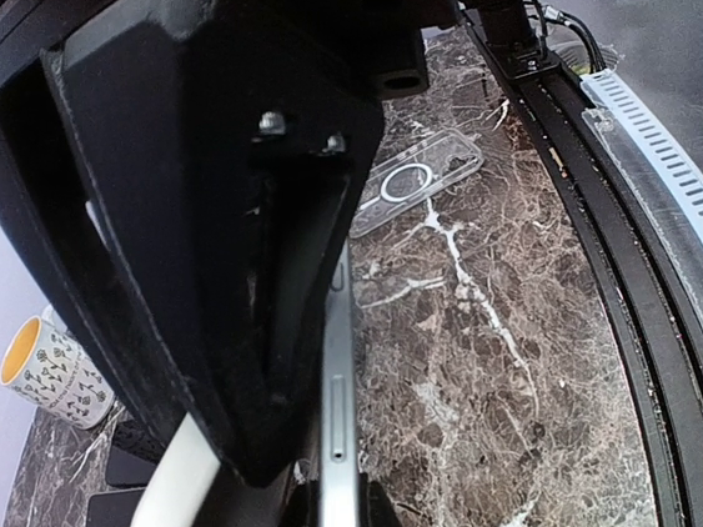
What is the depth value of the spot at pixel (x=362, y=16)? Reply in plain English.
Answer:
Approximately 6.3 cm.
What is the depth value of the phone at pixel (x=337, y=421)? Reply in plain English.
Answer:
Approximately 8.0 cm.
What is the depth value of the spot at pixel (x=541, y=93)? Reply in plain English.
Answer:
Approximately 41.5 cm.
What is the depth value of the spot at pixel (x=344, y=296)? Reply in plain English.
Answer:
Approximately 10.6 cm.
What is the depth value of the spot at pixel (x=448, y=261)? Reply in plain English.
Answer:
Approximately 33.5 cm.
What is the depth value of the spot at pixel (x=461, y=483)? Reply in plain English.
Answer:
Approximately 22.6 cm.
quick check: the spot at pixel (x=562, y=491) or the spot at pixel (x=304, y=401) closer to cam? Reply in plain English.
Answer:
The spot at pixel (x=304, y=401) is nearer.
